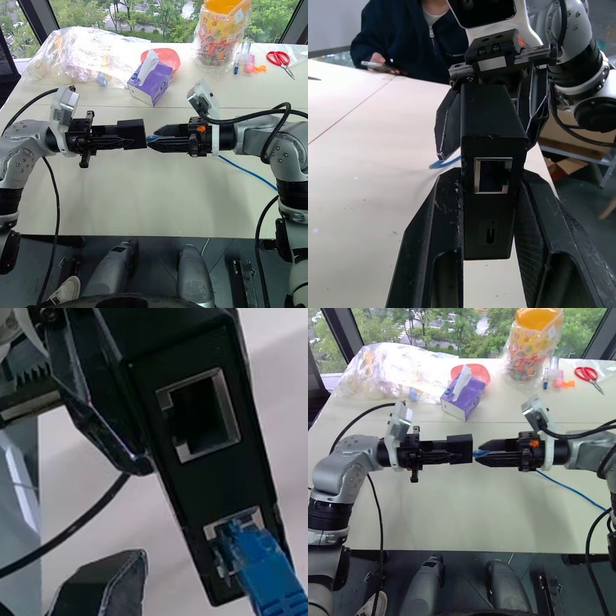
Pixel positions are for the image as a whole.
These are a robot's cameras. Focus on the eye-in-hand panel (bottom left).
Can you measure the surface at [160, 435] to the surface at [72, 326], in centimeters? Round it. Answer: ~4 cm
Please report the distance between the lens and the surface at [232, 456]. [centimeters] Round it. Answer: Estimated at 11 cm.
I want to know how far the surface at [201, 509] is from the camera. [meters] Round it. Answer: That's 0.12 m.
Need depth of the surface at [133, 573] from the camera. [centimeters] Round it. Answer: 10 cm, roughly.
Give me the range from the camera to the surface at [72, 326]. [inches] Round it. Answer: It's roughly 5 in from the lens.
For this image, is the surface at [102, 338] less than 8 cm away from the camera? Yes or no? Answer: no
